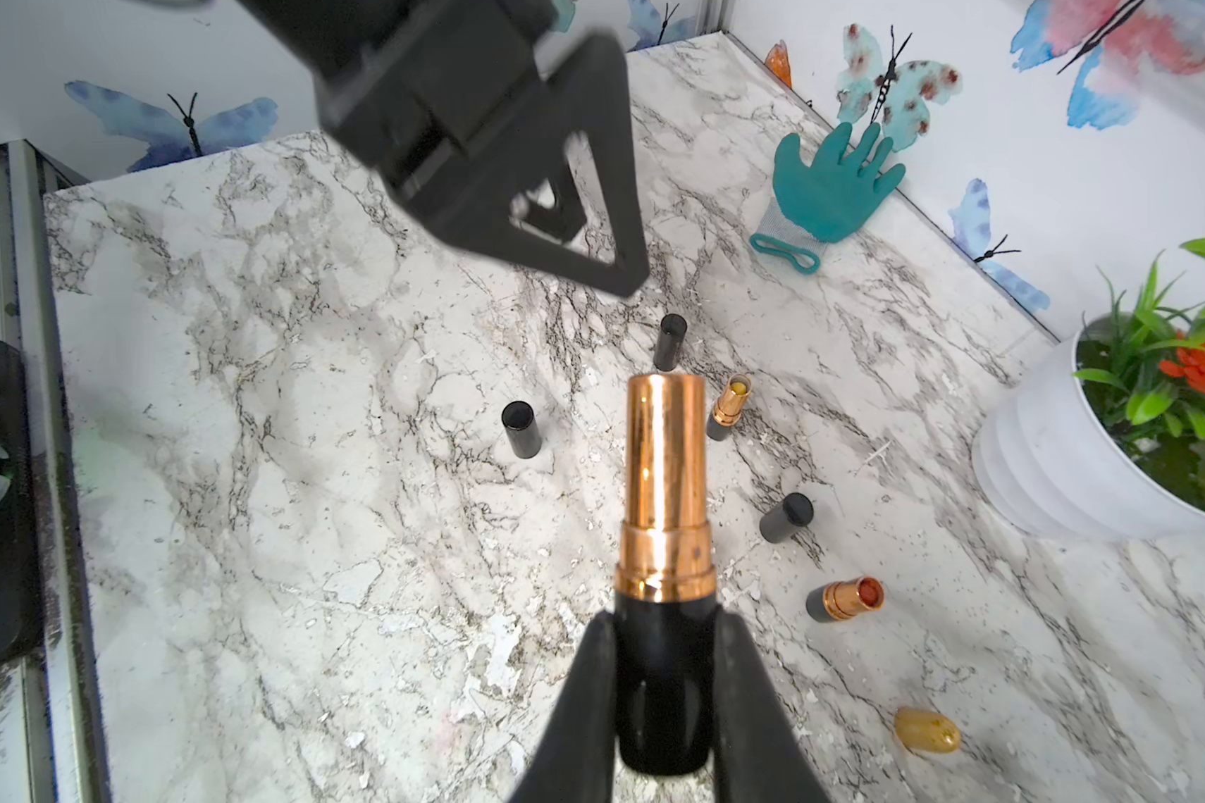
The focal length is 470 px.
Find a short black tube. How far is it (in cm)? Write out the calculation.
Location: (520, 422)
Endpoints: (512, 401), (531, 457)
Span in the image = √((531 − 512)² + (457 − 401)²) = 59 px
Actual span ≈ 4.0 cm
Distance from the camera = focal length × actual span ÷ span in the image = 470 × 4.0 ÷ 59 = 31.9 cm
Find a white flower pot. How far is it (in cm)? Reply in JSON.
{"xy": [1060, 481], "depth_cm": 28.9}
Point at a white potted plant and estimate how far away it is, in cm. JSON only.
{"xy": [1145, 396], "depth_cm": 23.9}
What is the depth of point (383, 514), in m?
0.299
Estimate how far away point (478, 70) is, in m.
0.103
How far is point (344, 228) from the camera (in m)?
0.400
